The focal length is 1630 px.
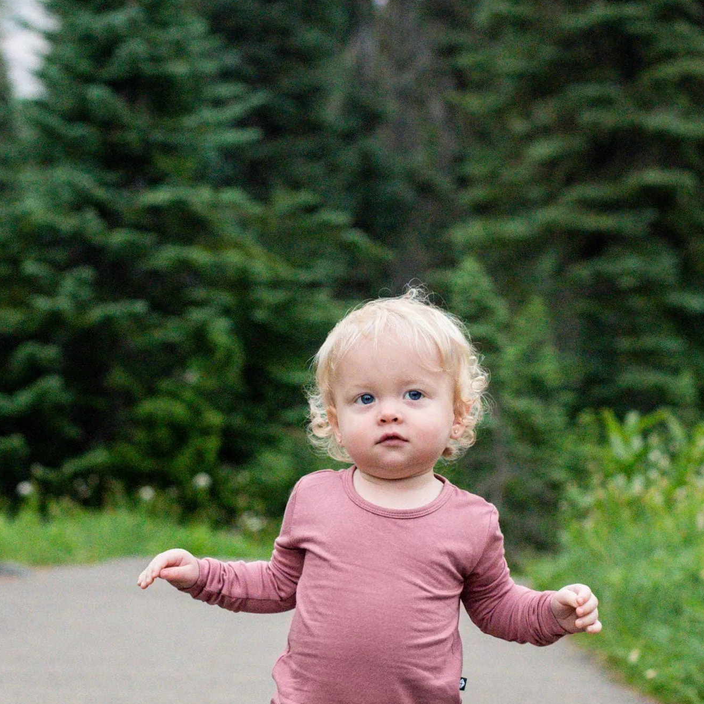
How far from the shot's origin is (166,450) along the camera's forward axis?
58.7 feet

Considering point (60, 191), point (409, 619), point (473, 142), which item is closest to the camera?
point (409, 619)

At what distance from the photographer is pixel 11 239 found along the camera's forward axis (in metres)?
18.9

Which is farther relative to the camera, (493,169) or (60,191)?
(493,169)

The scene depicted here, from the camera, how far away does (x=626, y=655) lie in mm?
7975

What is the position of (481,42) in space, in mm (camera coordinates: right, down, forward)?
(3015, -7218, 37988)

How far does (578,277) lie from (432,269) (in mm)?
16459

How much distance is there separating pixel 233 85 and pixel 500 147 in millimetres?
4170

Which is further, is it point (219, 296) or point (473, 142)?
point (473, 142)

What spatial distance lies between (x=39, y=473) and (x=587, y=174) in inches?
374

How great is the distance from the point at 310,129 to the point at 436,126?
775cm

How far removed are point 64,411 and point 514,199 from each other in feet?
26.3

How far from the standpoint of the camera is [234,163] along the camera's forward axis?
29861 millimetres

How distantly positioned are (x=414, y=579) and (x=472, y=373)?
47cm

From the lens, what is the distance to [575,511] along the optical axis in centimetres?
1218

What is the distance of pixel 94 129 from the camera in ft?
62.2

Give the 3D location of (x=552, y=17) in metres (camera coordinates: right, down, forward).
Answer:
(2.80, -4.66, 22.65)

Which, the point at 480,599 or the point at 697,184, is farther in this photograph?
the point at 697,184

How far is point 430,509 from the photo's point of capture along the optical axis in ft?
11.1

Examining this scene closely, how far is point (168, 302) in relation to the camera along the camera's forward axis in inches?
776

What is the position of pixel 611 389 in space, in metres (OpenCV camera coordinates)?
(3.42, 0.50, 21.33)

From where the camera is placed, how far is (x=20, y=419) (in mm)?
18792

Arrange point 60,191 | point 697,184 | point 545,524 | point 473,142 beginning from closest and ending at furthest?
point 545,524, point 60,191, point 697,184, point 473,142
